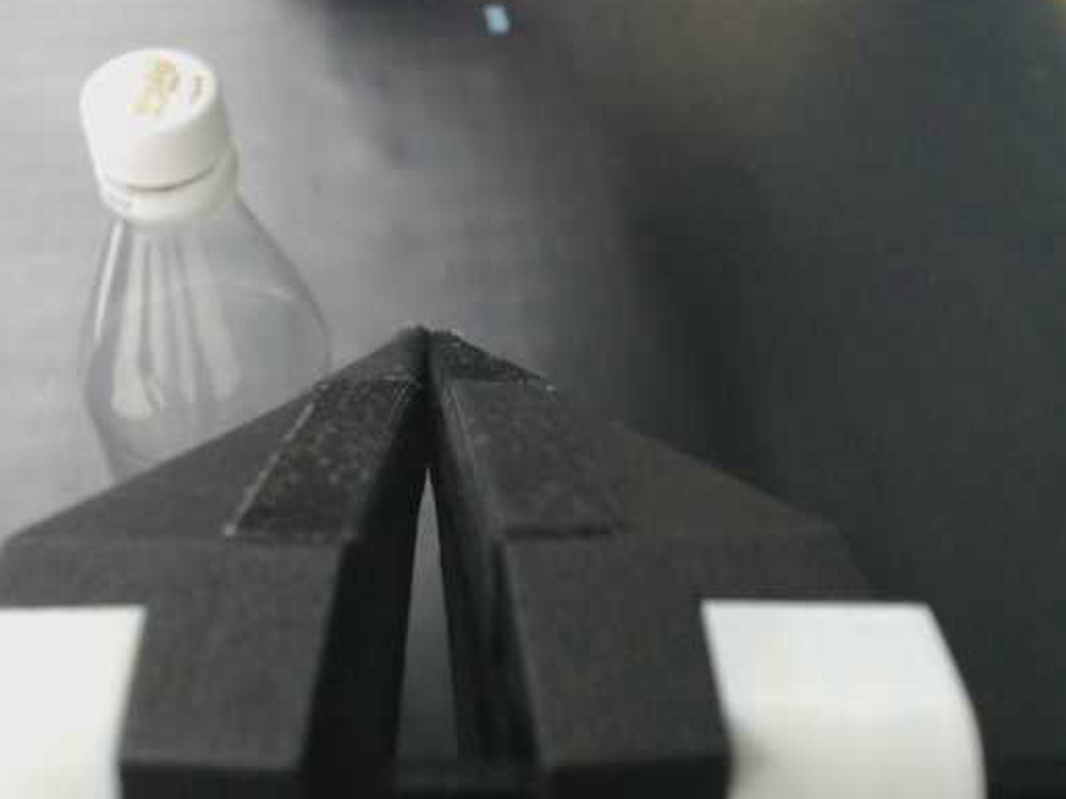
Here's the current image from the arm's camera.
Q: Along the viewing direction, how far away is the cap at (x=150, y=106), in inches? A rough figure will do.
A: 13
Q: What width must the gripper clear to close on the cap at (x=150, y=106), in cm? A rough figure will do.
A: 4
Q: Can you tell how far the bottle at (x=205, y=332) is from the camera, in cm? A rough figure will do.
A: 41
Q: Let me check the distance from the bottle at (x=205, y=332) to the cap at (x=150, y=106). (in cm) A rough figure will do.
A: 9
